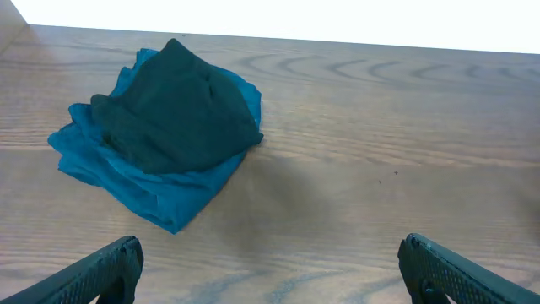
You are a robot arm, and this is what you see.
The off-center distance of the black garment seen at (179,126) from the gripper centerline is thirteen centimetres left.
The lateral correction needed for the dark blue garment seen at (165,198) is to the left.
